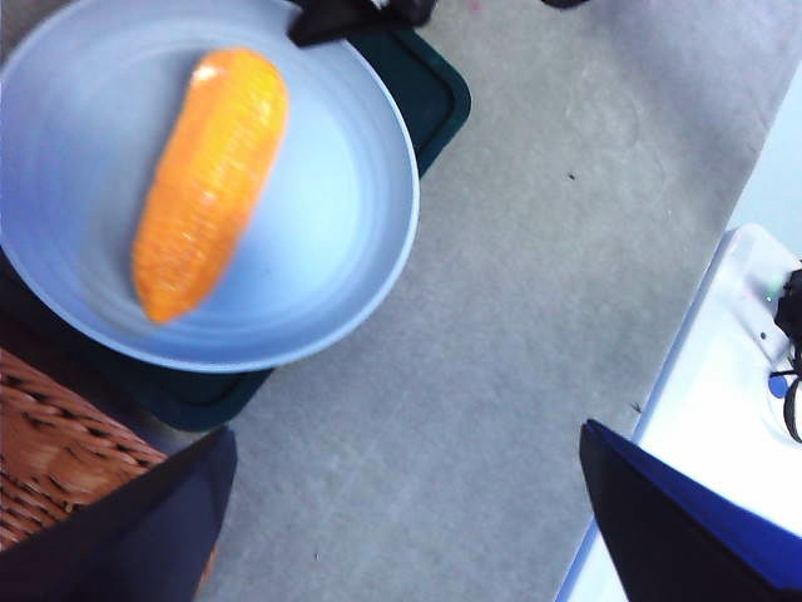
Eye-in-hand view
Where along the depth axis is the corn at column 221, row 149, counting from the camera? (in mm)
The depth is 259 mm.
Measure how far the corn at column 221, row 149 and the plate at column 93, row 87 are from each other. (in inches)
It's about 3.8 in.
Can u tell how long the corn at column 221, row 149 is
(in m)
Around 0.136 m long.
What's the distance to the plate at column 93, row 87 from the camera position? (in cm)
The camera is 29.6 cm from the plate at column 93, row 87.
